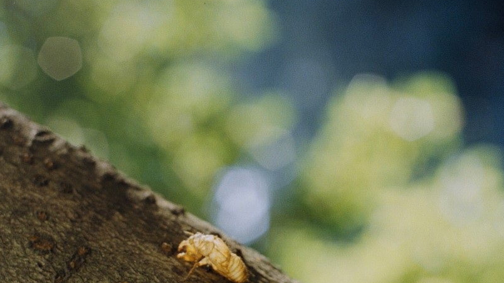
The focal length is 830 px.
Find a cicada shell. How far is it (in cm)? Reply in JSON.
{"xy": [213, 257], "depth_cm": 28.7}
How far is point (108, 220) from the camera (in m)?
0.292
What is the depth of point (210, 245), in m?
0.286
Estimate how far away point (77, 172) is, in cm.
30.3
